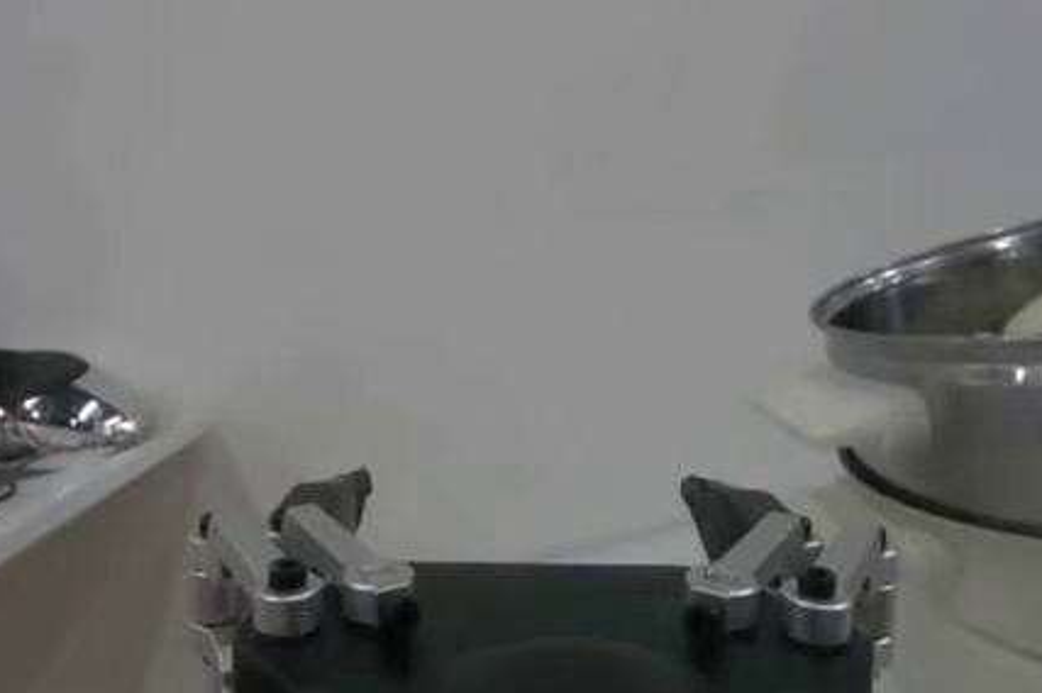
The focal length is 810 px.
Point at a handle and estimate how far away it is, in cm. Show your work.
Position in the image: (833, 408)
Opposite edges: (755, 407), (923, 407)
Apparent size = 923 - 755 = 168 px
Physical size: about 7.2 cm
Depth = focal length * physical size / apparent size = 810 * 7.2 / 168 = 34.7 cm
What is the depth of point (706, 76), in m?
0.67
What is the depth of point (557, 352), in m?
0.70
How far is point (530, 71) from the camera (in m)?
0.68
